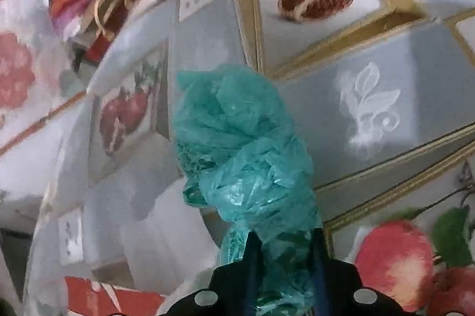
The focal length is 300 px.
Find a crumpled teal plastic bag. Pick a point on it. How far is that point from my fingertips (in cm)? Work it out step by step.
Where the fingertips would meet: at (284, 251), depth ≈ 12.9 cm
Crumpled teal plastic bag: at (244, 148), depth ≈ 11.7 cm
Forward = object depth - fingertip depth = 11.7 - 12.9 = -1.2 cm
Right of the fingertips ≈ -1.6 cm
Down from the fingertips ≈ -4.4 cm
Distance = sqrt(forward^2 + right^2 + down^2) = sqrt((-1.2)^2 + (-1.6)^2 + (-4.4)^2) = 4.8 cm
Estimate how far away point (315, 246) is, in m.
0.106
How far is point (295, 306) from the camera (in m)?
0.116
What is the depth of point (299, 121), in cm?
18.6
